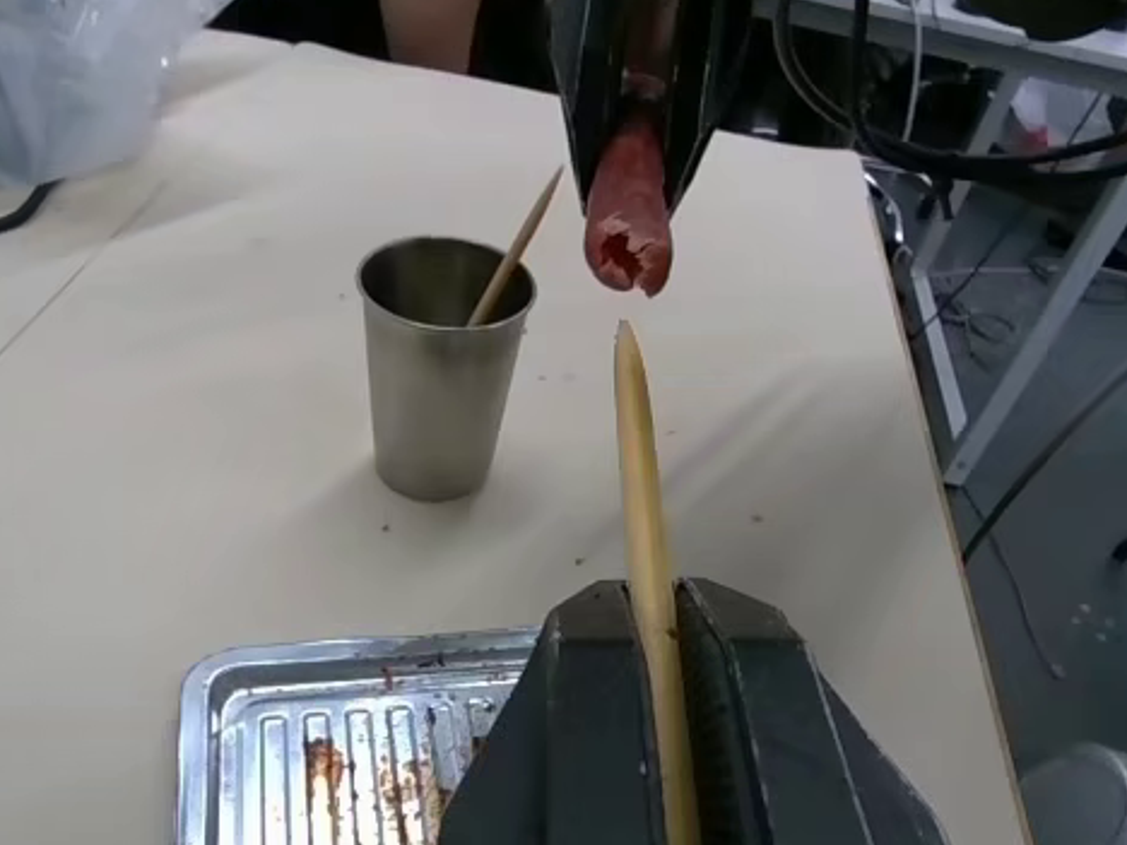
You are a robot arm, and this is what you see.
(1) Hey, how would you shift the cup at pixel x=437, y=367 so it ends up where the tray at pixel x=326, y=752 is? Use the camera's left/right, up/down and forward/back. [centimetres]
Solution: left by 2.6, then down by 12.0, then back by 4.2
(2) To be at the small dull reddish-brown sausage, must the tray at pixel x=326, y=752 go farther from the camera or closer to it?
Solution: closer
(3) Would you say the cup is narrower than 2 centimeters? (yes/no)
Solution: no
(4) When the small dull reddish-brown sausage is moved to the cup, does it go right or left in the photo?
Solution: left
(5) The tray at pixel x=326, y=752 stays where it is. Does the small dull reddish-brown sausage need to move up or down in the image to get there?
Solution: down
